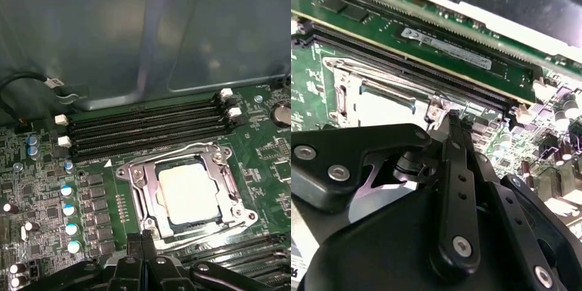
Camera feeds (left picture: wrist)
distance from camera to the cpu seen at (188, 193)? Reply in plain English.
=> Seen from the camera, the cpu seen at (188, 193) lies at a depth of 7.6 in.
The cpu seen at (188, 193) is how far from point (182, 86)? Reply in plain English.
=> The cpu seen at (188, 193) lies at a distance from point (182, 86) of about 3.8 in.
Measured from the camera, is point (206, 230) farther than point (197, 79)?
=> no
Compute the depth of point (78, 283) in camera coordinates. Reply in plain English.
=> Point (78, 283) lies at roughly 3.8 in from the camera.
